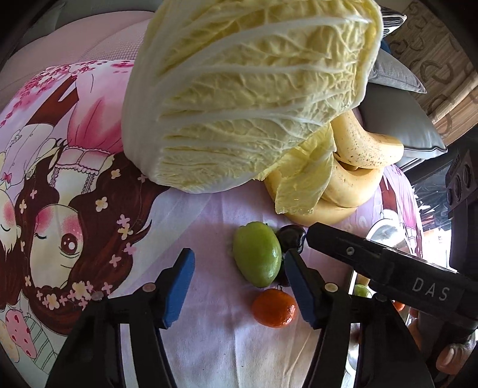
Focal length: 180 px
Measured from the camera, the farther of the cabbage near (231,84) and the tangerine near (274,307) is the tangerine.
The true width of the green fruit near (256,247) is 4 centimetres.
